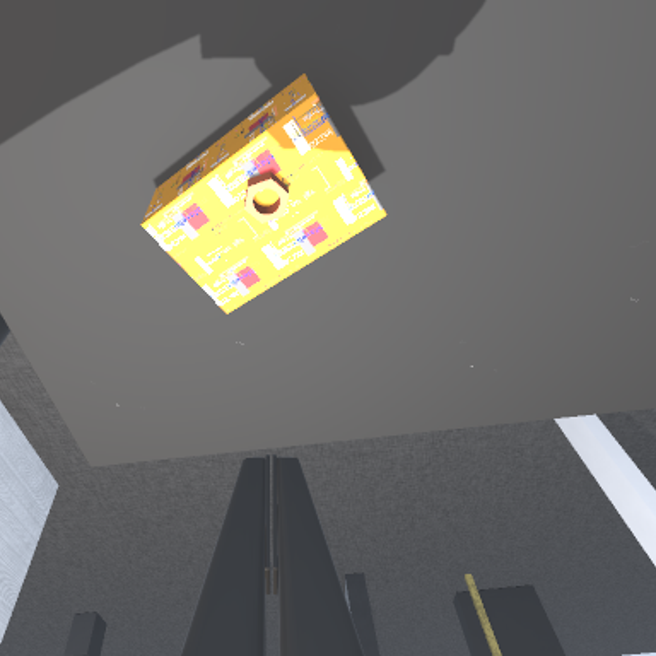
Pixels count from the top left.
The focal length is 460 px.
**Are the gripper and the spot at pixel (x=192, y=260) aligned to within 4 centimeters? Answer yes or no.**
No

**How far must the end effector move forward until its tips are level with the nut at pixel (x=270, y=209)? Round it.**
20 centimeters

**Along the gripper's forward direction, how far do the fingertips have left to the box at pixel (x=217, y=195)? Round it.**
20 centimeters

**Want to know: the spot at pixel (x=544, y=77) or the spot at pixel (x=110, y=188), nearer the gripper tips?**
The spot at pixel (x=110, y=188)

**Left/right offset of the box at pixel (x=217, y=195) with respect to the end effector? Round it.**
3 centimeters left

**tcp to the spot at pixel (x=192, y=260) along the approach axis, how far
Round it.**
20 centimeters

